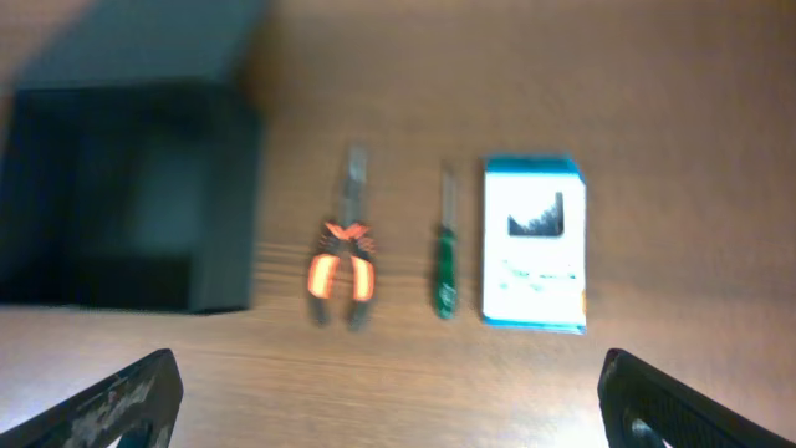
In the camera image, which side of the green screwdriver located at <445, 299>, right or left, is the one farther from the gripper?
Right
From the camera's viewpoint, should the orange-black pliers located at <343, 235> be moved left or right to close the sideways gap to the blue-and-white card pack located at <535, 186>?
Right
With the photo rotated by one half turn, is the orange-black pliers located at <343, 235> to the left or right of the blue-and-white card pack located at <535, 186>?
Right
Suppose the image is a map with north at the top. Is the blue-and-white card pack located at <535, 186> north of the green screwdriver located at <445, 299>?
Yes
